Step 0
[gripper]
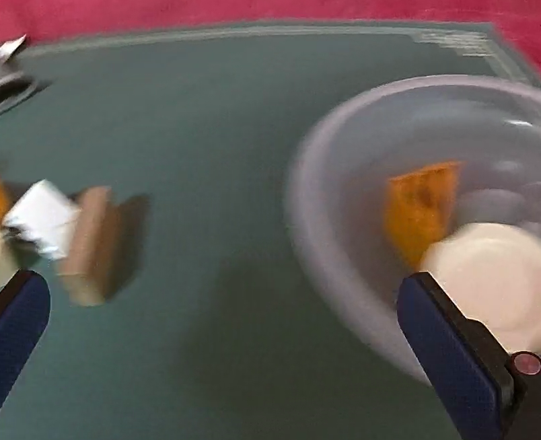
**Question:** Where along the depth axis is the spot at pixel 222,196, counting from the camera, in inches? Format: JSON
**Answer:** {"estimate_in": 9.4}

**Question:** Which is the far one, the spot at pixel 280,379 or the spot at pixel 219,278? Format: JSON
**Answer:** {"estimate": "spot at pixel 219,278"}

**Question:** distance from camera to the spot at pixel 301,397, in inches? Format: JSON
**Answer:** {"estimate_in": 6.0}

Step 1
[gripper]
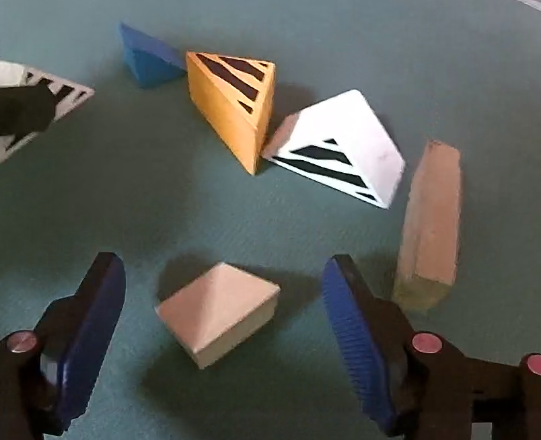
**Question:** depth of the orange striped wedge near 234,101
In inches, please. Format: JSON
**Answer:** {"estimate_in": 6.0}

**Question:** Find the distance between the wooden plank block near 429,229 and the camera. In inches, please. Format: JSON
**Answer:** {"estimate_in": 5.0}

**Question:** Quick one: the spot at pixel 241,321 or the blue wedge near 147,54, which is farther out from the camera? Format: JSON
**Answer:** {"estimate": "blue wedge near 147,54"}

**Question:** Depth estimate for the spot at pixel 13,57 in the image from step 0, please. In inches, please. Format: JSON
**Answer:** {"estimate_in": 17.7}

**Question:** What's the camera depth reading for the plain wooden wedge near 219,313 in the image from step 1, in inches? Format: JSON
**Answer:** {"estimate_in": 4.7}

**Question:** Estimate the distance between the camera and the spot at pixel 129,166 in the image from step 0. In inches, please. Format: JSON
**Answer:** {"estimate_in": 10.4}

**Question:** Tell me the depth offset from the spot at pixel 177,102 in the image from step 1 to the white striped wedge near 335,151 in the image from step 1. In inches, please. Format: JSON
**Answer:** {"estimate_in": -1.7}

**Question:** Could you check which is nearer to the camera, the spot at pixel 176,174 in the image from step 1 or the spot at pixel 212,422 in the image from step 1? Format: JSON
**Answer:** {"estimate": "spot at pixel 212,422 in the image from step 1"}

